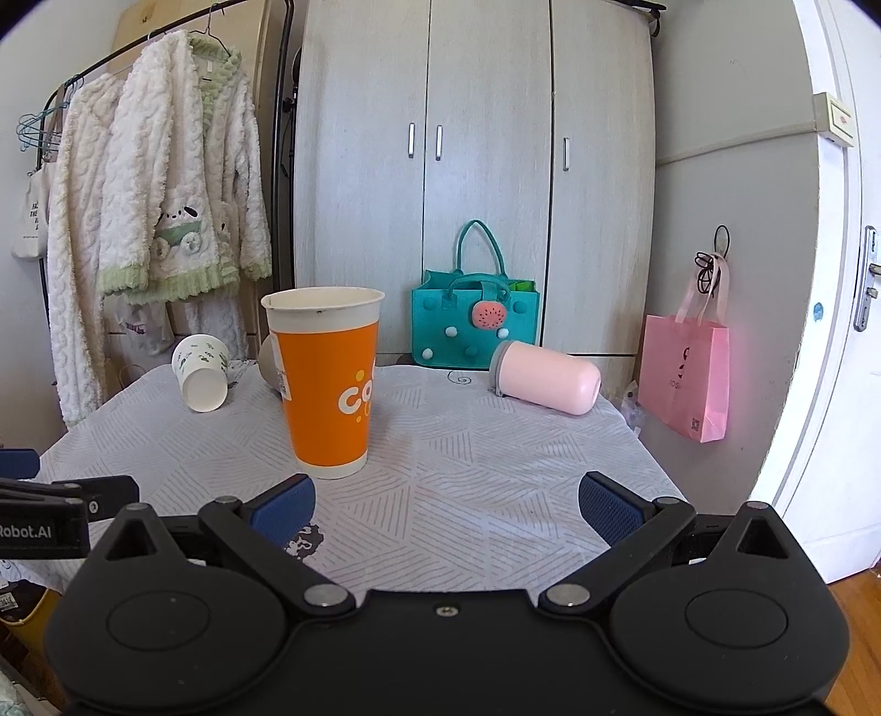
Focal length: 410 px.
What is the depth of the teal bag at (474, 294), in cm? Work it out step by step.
Physical span: about 29.6 cm
Endpoints: (411, 294), (538, 294)
Span in pixels = 538 - 411 = 127 px
Depth = focal length * physical span / span in pixels = 410 * 29.6 / 127 = 95.6 cm
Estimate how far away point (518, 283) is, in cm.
103.7
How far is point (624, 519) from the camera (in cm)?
9.5
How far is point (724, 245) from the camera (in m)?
0.789
